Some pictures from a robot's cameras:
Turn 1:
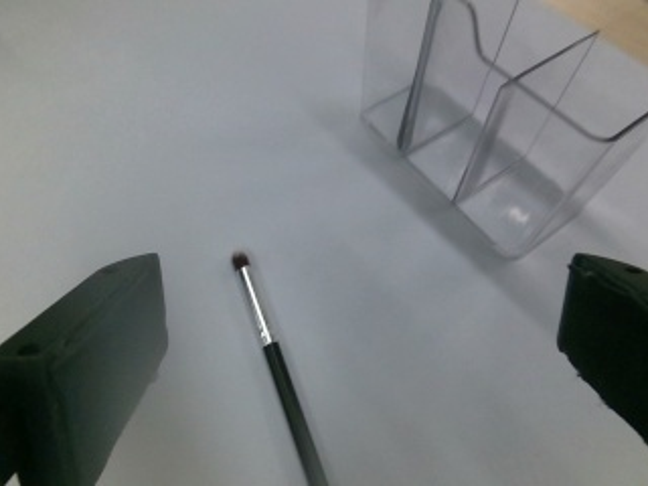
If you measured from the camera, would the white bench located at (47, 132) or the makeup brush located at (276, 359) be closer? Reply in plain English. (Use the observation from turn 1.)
The closer one is the makeup brush.
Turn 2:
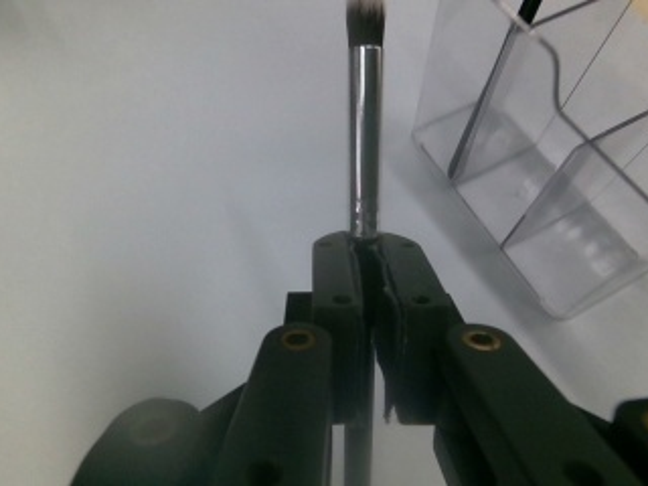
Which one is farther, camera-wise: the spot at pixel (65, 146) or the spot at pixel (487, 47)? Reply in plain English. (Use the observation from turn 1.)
The spot at pixel (65, 146), by depth.
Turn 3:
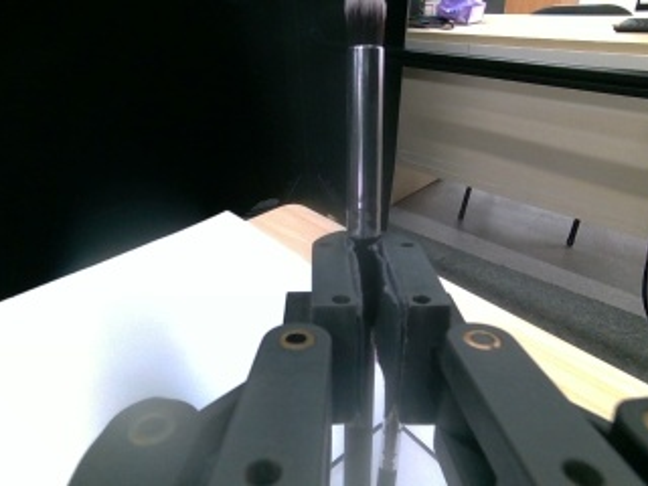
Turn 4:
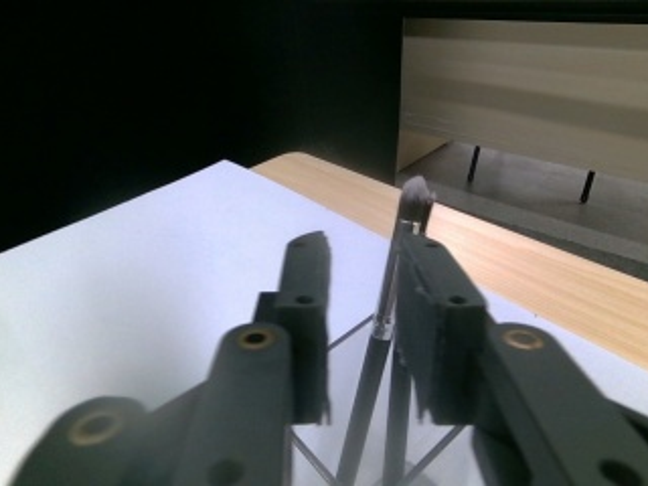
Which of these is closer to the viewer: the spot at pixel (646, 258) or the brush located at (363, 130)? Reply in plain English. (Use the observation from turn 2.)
The brush located at (363, 130) is nearer.
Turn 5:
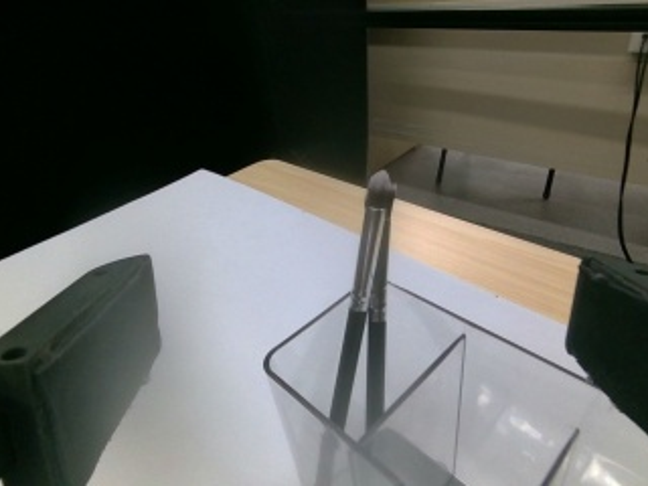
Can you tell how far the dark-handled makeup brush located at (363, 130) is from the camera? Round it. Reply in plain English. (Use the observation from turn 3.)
About 3 inches.
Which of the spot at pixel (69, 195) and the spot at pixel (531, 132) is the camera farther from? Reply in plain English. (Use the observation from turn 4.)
The spot at pixel (531, 132) is the more distant one.
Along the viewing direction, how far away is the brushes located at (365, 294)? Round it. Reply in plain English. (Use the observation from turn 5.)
The brushes located at (365, 294) sits about 7 inches away.
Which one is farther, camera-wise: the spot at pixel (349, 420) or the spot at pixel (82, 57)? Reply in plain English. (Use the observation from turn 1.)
It would be the spot at pixel (82, 57).
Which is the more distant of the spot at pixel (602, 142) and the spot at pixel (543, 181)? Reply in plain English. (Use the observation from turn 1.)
Probably the spot at pixel (543, 181).
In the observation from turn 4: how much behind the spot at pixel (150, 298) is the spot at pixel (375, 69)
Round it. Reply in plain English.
32 inches more distance.
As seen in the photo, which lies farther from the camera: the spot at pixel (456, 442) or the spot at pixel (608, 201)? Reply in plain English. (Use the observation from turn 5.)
The spot at pixel (608, 201) is the farther one.
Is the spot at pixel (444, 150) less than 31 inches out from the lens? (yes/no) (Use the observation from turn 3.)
no
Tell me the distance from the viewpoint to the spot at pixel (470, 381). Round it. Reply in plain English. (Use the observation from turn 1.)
It's 7 inches away.
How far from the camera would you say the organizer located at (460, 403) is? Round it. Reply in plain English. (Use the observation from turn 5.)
It's about 7 inches away.
